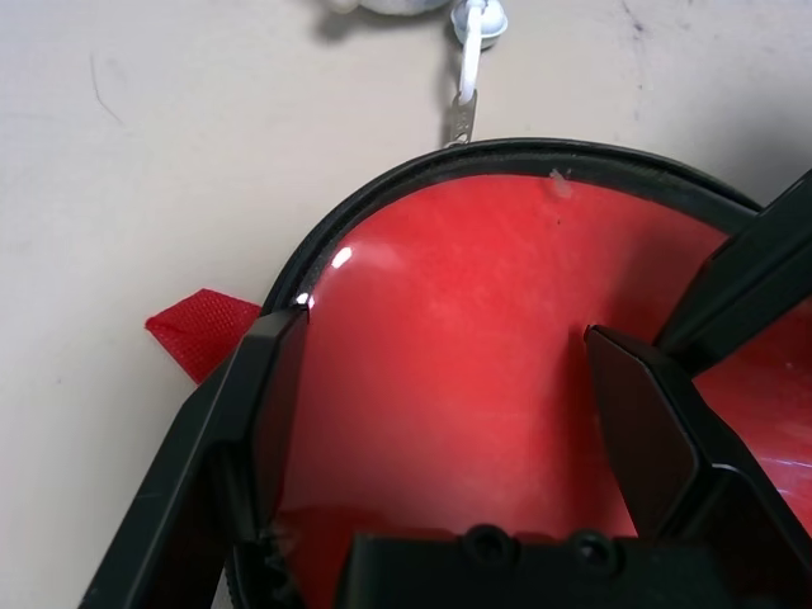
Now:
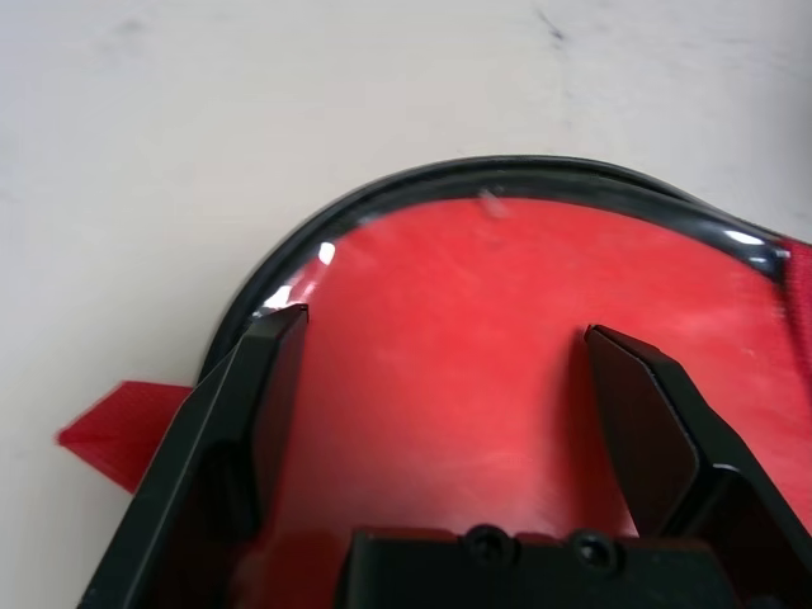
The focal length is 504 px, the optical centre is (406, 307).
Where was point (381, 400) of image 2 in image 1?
[429, 297]
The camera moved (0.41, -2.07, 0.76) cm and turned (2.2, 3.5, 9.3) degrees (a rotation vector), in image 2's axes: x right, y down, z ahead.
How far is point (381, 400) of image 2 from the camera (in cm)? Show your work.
Same point in image 1: (429, 297)
Lens distortion: small
With the camera's turn undone = (429, 297) rotated by (-2.2, -3.5, -9.3) degrees = (398, 315)
Shift in y = 315 − 400 = -85 px
Pixels from centre = 315 − 307 = 8 px
Depth = (focal length × move down − pixels from centre × move ahead) ÷ shift = (504 × (-2.07) − 8 × 0.76) ÷ (-85) = (-1043.28 − 6.08) ÷ (-85) = -1049.36 ÷ (-85) = 12.3 cm
